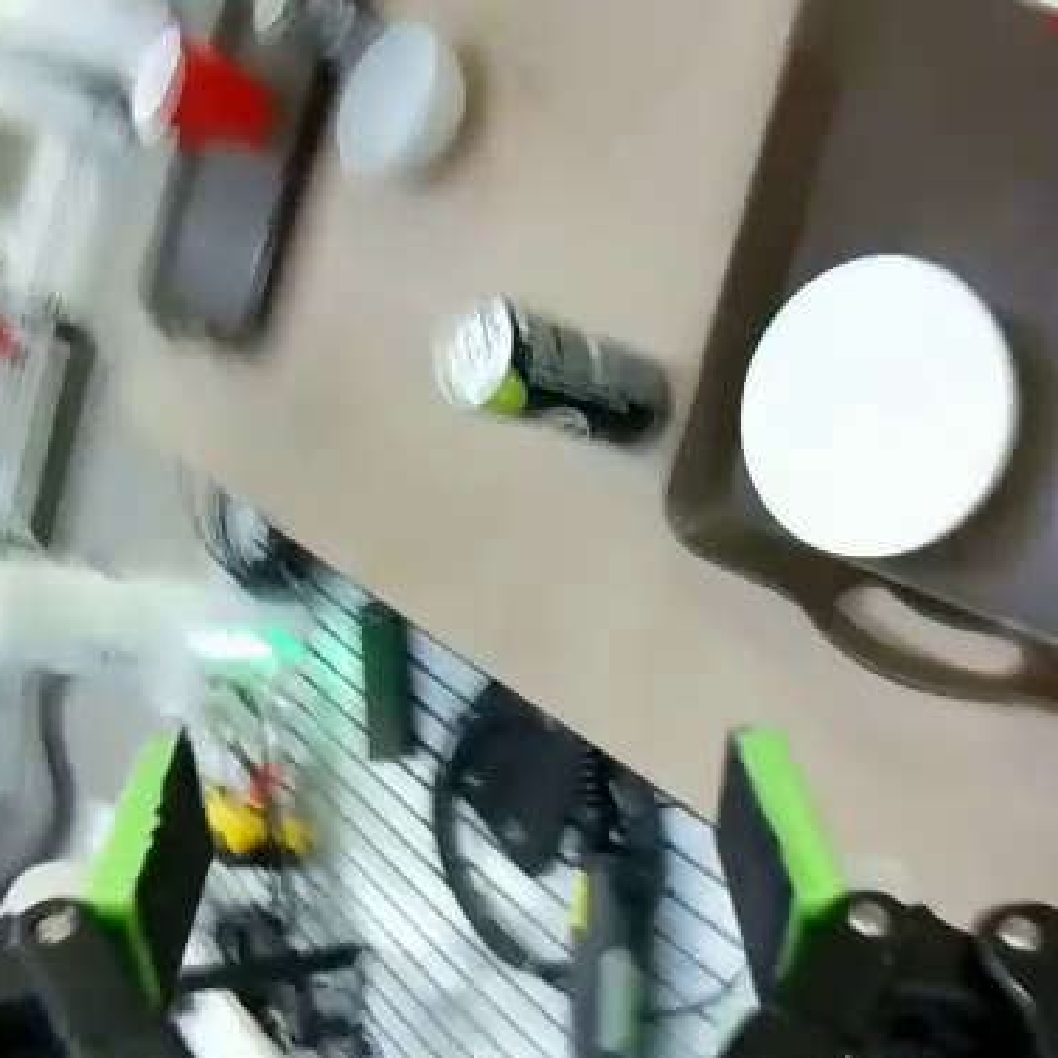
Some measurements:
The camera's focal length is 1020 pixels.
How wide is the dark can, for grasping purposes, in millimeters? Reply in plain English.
45 millimetres

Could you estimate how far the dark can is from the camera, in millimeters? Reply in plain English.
The depth is 439 millimetres.

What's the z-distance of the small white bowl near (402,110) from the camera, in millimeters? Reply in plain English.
About 672 millimetres.

